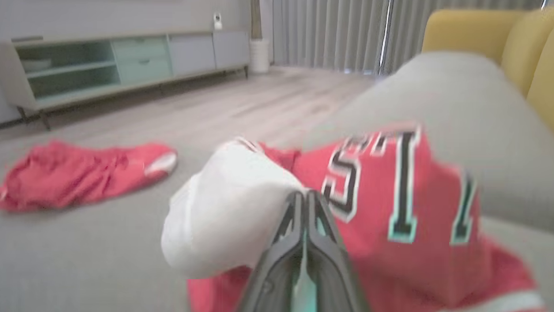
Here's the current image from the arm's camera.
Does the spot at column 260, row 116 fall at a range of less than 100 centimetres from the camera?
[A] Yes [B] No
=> [B] No
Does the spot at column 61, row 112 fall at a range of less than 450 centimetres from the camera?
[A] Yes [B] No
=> [A] Yes
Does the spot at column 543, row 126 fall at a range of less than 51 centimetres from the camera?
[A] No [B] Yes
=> [A] No
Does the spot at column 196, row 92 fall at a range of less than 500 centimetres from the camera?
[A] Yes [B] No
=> [A] Yes
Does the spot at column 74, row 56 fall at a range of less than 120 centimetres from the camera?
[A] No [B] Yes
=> [A] No
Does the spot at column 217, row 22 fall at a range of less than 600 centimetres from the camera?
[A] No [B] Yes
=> [B] Yes
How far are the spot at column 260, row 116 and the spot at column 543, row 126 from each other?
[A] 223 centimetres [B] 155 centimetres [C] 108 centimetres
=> [B] 155 centimetres
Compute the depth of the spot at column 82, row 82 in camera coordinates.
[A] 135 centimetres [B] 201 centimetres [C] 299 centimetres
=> [B] 201 centimetres
